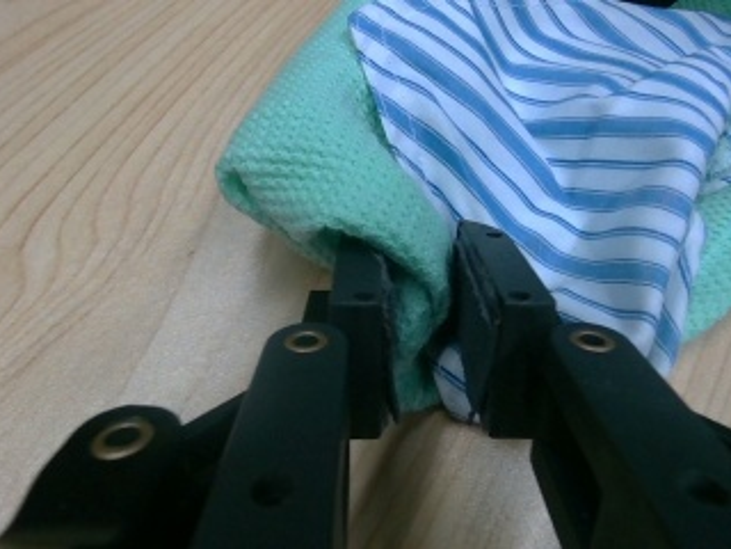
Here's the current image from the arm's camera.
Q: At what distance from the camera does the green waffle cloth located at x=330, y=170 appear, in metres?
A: 0.092 metres.
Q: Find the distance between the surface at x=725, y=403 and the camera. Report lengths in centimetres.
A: 10.4 centimetres.
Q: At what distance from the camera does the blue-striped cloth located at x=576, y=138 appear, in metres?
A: 0.118 metres.
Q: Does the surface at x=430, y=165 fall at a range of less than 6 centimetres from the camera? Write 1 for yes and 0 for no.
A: 0
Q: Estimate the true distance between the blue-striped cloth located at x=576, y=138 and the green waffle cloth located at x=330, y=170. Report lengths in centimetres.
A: 6.5 centimetres.
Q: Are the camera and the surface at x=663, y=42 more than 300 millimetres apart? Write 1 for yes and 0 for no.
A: 0
